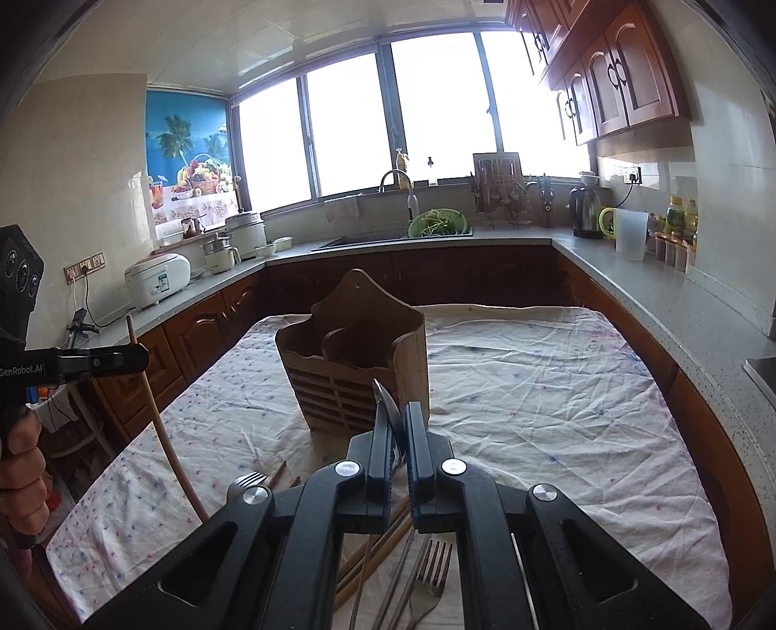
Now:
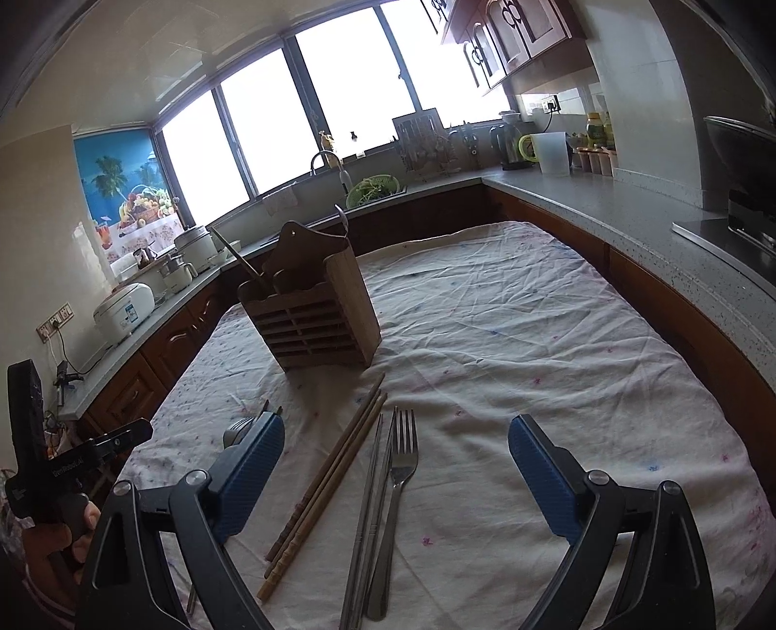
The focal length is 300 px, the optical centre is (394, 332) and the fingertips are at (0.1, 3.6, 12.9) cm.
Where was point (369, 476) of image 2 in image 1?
[386, 596]
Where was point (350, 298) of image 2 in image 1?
[410, 388]
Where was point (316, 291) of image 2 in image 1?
[373, 374]
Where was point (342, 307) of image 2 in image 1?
[399, 400]
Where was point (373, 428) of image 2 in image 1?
[401, 544]
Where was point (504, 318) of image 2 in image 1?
[566, 441]
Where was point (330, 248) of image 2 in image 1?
[397, 317]
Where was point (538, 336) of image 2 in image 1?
[595, 474]
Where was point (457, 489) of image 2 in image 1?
out of view
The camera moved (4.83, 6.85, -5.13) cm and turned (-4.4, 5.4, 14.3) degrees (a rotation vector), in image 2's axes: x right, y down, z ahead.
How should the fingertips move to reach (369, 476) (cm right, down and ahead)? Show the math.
In image 1: (386, 596)
Lens distortion: too large to triangulate
Depth by eye ≈ 22.9 cm
Right of the camera ≈ -2.1 cm
Down from the camera ≈ 12.0 cm
From the fingertips = (right, down, depth) - fingertips = (-2.1, 12.0, 22.9) - (0.1, 3.6, 12.9) = (-2.2, 8.4, 10.0) cm
Is that point where the fingertips would close? no
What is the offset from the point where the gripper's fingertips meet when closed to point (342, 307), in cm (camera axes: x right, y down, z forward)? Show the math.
In image 1: (399, 400)
Lens distortion: small
With the camera's turn undone = (399, 400) rotated by (4.4, -5.4, -14.3) degrees = (385, 377)
Disparity in y = 377 - 307 = 70 px
Pixels from centre = 377 - 332 = 45 px
Depth = (focal length × move down - pixels from centre × move ahead) / disparity = (300 × 6.85 - 45 × (-5.13)) / 70 = (2055 - (-230.85)) / 70 = 2285.85 / 70 = 32.7 cm
Right of the camera = (x - centre x) × depth / focal length = (342 - 394) × 32.7 / 300 = -5.7 cm
Down from the camera = (y - centre y) × depth / focal length = (307 - 332) × 32.7 / 300 = -2.7 cm
From the fingertips = (right, down, depth) - fingertips = (-5.7, -2.7, 32.7) - (0.1, 3.6, 12.9) = (-5.8, -6.3, 19.8) cm
Is that point where the fingertips would close? no
